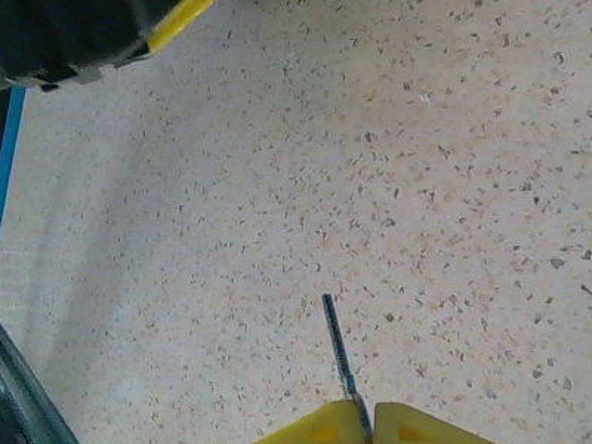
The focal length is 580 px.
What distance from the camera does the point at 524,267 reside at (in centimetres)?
17.9

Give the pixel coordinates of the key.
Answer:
(342,360)

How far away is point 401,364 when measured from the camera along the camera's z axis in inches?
8.43

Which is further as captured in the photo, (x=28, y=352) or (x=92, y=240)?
(x=28, y=352)

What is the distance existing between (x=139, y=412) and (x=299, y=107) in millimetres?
220

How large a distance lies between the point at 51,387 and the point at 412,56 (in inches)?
16.42

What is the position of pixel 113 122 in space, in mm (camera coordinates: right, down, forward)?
(-136, -75, 453)

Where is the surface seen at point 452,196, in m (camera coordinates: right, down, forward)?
(0.056, -0.009, 0.204)

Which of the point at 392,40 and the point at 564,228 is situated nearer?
the point at 564,228

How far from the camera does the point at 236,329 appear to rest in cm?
30.1

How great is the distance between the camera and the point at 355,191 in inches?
9.55

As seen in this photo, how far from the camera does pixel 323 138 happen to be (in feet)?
0.861

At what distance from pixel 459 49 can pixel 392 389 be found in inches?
5.09

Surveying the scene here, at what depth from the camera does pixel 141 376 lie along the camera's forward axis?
0.375 metres

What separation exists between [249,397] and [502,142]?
17.4cm

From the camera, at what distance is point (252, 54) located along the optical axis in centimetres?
31.4

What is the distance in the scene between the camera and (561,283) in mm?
169

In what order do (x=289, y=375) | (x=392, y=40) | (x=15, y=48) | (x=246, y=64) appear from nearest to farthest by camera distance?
(x=15, y=48)
(x=392, y=40)
(x=289, y=375)
(x=246, y=64)
